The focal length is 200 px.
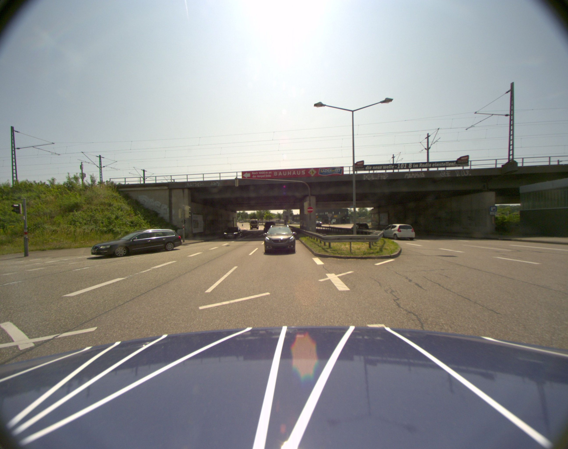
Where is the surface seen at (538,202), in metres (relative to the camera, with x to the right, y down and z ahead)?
(23.34, -2.26, 18.33)

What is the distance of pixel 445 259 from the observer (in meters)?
9.17

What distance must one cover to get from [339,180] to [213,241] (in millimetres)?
15719

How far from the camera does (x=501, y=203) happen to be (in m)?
43.2

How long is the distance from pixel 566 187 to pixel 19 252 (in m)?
41.3

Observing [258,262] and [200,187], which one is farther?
[200,187]

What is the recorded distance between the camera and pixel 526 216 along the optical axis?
62.8 ft

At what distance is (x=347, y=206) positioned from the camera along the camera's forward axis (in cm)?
4321

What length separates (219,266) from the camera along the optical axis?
27.1 feet

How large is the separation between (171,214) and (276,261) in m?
22.8

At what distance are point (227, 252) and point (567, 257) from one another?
17.5 meters

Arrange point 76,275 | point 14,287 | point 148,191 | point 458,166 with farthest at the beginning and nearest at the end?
point 148,191 > point 458,166 > point 76,275 > point 14,287

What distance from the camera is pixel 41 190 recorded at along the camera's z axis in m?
25.3

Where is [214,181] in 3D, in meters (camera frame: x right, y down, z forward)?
(-8.65, -5.52, 24.58)

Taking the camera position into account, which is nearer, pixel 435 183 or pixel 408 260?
pixel 408 260

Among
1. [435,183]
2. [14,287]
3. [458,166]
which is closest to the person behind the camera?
[14,287]

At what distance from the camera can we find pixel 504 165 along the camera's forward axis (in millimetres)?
20667

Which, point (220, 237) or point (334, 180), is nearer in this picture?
point (334, 180)

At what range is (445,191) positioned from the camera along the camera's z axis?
928 inches

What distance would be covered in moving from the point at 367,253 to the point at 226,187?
2185 cm

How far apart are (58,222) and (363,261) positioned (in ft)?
83.2

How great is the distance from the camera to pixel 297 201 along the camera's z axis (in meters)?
31.3

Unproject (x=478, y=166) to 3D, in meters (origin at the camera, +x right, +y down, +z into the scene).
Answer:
(20.63, -6.44, 21.25)
